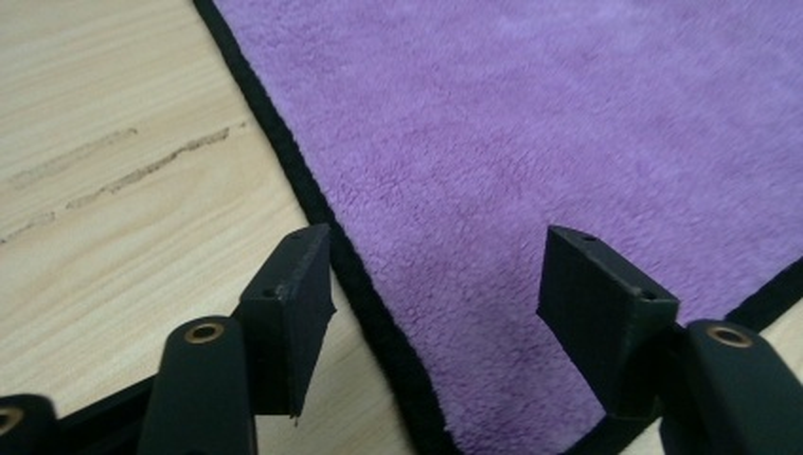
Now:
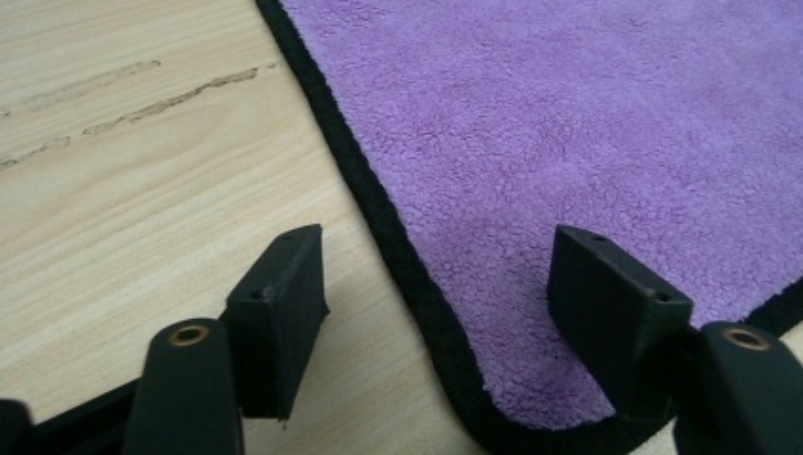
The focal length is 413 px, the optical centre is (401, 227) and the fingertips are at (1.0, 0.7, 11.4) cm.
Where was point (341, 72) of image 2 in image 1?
[307, 127]
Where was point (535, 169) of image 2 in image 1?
[491, 209]
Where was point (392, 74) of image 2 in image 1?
[355, 125]
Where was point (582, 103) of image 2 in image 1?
[535, 140]
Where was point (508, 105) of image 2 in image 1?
[465, 147]
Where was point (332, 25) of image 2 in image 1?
[297, 79]
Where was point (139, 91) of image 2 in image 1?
[117, 161]
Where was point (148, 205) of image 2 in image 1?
[132, 274]
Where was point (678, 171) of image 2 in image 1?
[628, 203]
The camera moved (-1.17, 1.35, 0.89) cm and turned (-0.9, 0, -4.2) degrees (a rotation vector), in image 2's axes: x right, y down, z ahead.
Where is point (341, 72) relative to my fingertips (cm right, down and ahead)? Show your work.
Same point in image 1: (307, 127)
Lens distortion: small
With the camera's turn undone = (307, 127) rotated by (0.9, 0, 4.2) degrees = (314, 113)
Shift in y = 113 - 72 = 41 px
Pixels from centre = 113 - 227 = -114 px
Depth = (focal length * move down - pixels from centre * move ahead) / shift = (413 * 1.35 - (-114) * 0.89) / 41 = (557.55 - (-101.46)) / 41 = 659.01 / 41 = 16.1 cm
Right of the camera = (x - centre x) * depth / focal length = (341 - 401) * 16.1 / 413 = -2.3 cm
Down from the camera = (y - centre y) * depth / focal length = (72 - 227) * 16.1 / 413 = -6.0 cm
From the fingertips = (right, down, depth) - fingertips = (-2.3, -6.0, 16.1) - (1.0, 0.7, 11.4) = (-3.3, -6.7, 4.7) cm
Between the fingers? no
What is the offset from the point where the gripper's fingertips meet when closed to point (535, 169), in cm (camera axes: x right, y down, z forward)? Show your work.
Same point in image 1: (491, 209)
Lens distortion: small
With the camera's turn undone = (491, 209) rotated by (0.9, 0, 4.2) degrees = (492, 209)
Shift in x = 492 - 535 = -43 px
Pixels from centre = 492 - 401 = 91 px
Depth = (focal length * move right - pixels from centre * move ahead) / shift = (413 * (-1.17) - 91 * 0.89) / (-43) = (-483.21 - 80.99) / (-43) = -564.2 / (-43) = 13.1 cm
Right of the camera = (x - centre x) * depth / focal length = (535 - 401) * 13.1 / 413 = 4.3 cm
Down from the camera = (y - centre y) * depth / focal length = (169 - 227) * 13.1 / 413 = -1.8 cm
From the fingertips = (right, down, depth) - fingertips = (4.3, -1.8, 13.1) - (1.0, 0.7, 11.4) = (3.3, -2.5, 1.7) cm
Between the fingers? no
